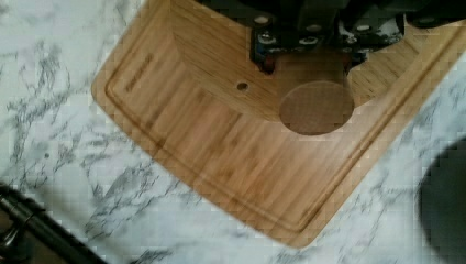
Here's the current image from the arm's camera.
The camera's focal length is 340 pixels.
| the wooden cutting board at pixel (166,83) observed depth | 36.3 cm |
